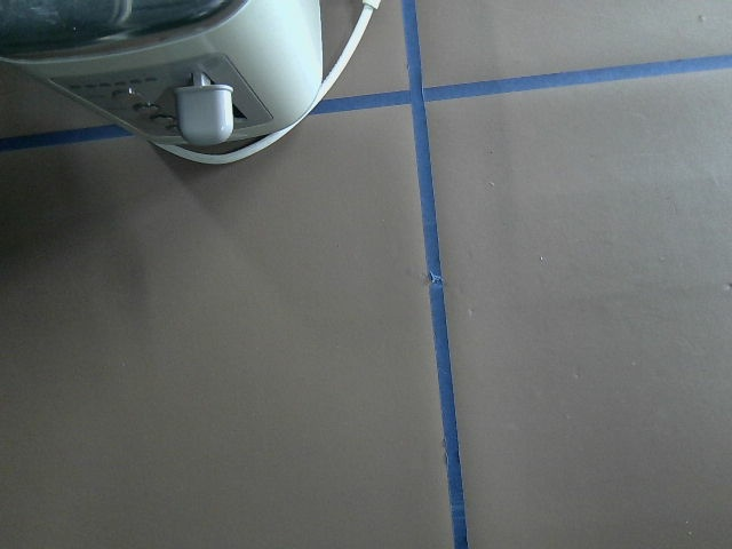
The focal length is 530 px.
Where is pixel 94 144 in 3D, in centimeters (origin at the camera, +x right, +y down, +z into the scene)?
(-20.4, -10.0, 39.9)

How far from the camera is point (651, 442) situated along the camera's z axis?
37.7 centimetres

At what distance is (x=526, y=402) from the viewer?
38.2cm

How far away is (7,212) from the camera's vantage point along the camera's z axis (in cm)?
40.2

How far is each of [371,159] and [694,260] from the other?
0.791 feet

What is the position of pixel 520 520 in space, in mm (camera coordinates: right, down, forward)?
(111, 175, 382)

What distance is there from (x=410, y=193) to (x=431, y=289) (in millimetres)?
72

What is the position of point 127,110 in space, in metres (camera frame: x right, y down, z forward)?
(-0.129, -0.090, 0.287)

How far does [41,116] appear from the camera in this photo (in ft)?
1.315

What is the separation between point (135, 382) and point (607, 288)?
0.352 metres

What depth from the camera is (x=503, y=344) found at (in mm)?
383

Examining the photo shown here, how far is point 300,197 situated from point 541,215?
0.175 meters

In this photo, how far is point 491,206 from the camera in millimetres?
384

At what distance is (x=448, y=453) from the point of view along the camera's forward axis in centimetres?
38.5

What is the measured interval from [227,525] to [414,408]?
16.4 centimetres

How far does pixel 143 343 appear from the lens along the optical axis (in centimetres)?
39.6

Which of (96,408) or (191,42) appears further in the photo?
(96,408)

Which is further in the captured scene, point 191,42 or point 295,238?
point 295,238

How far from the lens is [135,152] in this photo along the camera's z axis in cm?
39.7

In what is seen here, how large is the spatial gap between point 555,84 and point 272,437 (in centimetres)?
32.8

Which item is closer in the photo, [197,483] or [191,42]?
[191,42]
